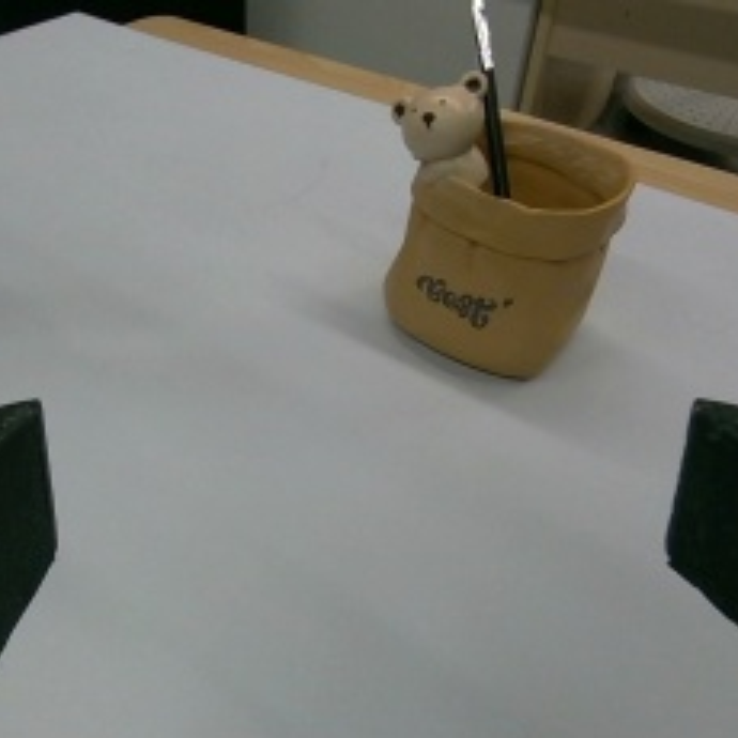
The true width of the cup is 2.9 inches.
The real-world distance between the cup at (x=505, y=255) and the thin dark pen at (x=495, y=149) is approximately 2.2 inches.
